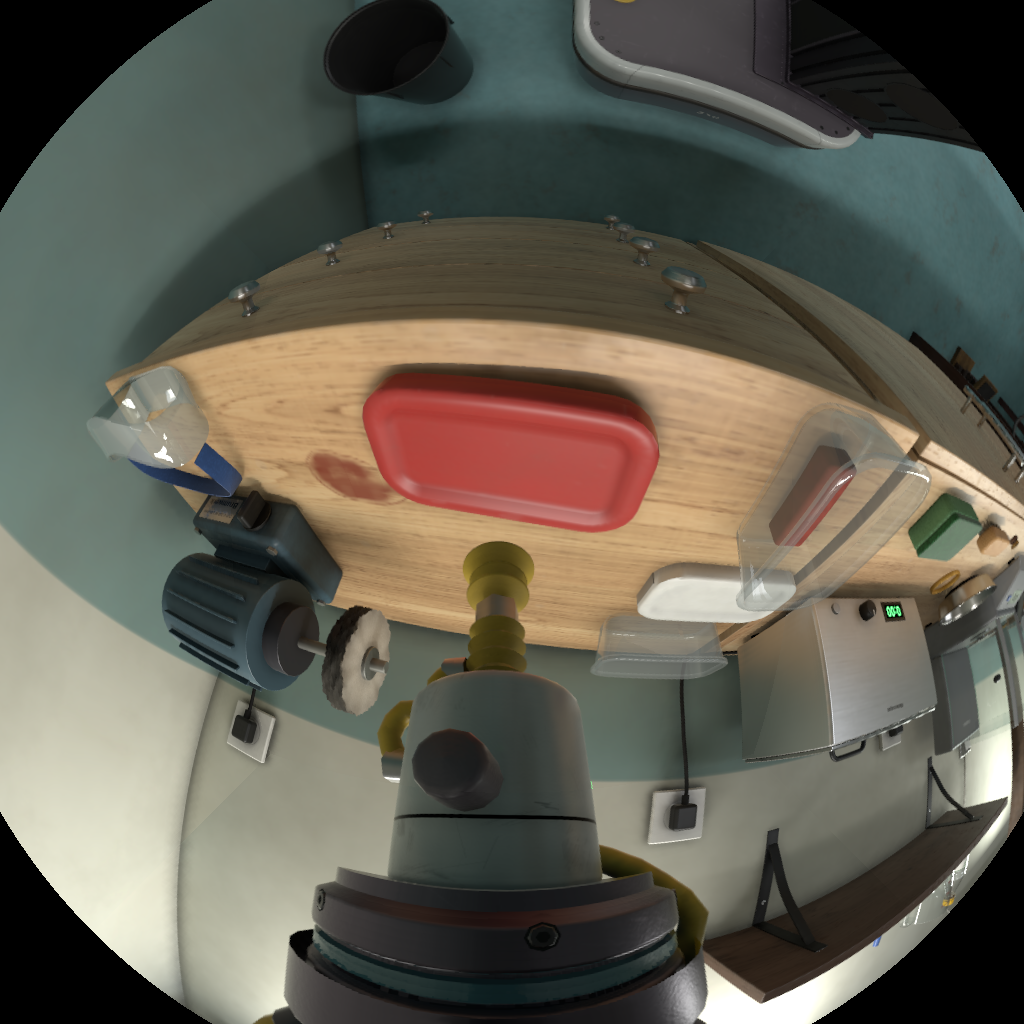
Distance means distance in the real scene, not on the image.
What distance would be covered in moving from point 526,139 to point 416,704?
3.225 feet

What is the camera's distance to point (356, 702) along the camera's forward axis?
0.833 feet

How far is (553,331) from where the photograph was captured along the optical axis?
0.15 m

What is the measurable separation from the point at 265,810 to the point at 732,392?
2.421 feet

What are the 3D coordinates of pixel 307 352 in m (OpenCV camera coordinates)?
(-0.122, -0.095, 0.174)

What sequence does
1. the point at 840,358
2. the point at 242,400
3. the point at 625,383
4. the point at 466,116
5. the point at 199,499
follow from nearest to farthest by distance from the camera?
the point at 625,383, the point at 242,400, the point at 840,358, the point at 199,499, the point at 466,116

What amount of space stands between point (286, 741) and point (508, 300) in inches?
24.92

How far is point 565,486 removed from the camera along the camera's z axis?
20.9 centimetres

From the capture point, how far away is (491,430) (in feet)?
0.61

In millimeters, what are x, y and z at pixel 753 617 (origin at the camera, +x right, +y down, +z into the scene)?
(277, 121, 333)

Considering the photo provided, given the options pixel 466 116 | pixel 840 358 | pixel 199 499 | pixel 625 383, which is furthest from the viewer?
pixel 466 116

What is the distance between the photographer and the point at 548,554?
0.31 m

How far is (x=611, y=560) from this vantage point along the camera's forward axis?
0.30 metres

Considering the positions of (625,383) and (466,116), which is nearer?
(625,383)

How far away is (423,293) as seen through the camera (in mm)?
218

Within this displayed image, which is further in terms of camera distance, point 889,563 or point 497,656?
point 889,563

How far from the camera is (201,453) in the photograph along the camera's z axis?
0.21 m

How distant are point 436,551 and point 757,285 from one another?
58.3 cm

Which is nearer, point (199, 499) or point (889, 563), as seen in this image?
point (889, 563)

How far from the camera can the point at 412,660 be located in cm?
50.0

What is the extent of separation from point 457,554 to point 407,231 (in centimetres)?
58.9

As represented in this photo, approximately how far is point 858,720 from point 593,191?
1053mm

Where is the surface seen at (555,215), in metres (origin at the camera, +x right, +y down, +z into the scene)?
(0.104, -0.711, 0.647)
